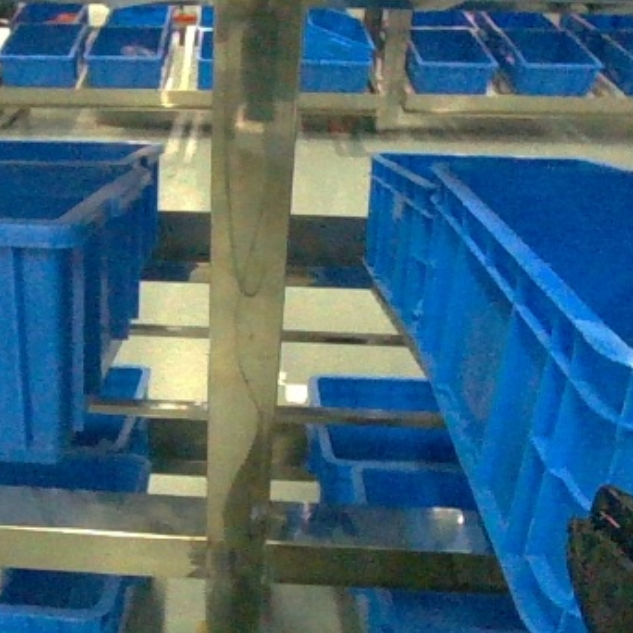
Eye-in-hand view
Operator: Given the gripper's current pointing direction, how far ahead of the fingertips is the crate seen at (x=600, y=335)?
A) 197 mm B) 134 mm
Robot: A
Operator: For the crate seen at (x=600, y=335), what's the left/right correction for the gripper?
A) left: 158 mm B) right: 158 mm
Robot: B
